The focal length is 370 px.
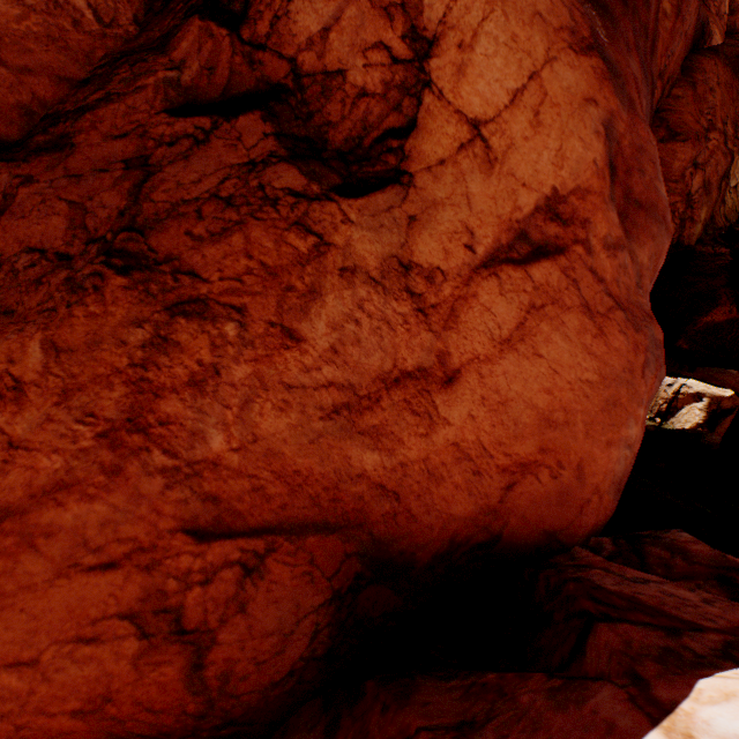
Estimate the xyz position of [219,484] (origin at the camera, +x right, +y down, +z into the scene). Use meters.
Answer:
(-2.05, 1.57, 5.06)

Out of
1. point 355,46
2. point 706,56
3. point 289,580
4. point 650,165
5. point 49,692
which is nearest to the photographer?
point 49,692

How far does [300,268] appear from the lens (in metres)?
5.77

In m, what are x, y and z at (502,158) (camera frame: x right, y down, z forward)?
(2.51, -3.97, 6.96)

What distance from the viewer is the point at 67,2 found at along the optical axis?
732cm

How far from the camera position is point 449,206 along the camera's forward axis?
674 centimetres

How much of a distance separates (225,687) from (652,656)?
208 inches

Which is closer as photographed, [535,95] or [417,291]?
[417,291]

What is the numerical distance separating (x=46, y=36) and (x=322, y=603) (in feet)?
38.7

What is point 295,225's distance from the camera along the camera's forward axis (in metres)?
5.96

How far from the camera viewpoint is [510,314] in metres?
6.60

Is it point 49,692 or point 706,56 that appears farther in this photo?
point 706,56

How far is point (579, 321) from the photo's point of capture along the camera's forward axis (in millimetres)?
7293

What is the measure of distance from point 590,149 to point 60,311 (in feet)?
30.6

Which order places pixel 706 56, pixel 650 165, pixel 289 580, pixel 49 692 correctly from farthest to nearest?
pixel 706 56
pixel 650 165
pixel 289 580
pixel 49 692

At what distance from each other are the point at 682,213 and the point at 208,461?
955 inches

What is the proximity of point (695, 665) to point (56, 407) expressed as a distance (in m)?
7.81

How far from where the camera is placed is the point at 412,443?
6.19 meters

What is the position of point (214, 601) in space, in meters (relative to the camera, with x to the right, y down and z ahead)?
(-2.06, 3.07, 4.90)

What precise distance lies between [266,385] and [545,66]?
7.82 m

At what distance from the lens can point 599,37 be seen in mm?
7488

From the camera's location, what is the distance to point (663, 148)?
1786cm

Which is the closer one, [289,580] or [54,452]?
[54,452]
